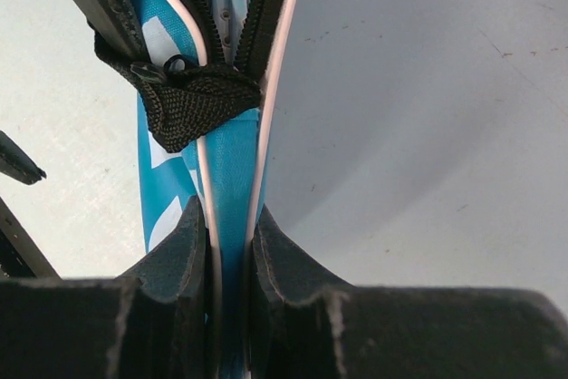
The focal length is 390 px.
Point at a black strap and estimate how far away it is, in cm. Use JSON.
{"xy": [197, 97], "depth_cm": 9.9}
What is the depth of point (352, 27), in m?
0.32
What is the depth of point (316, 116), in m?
0.31
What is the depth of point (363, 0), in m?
0.32
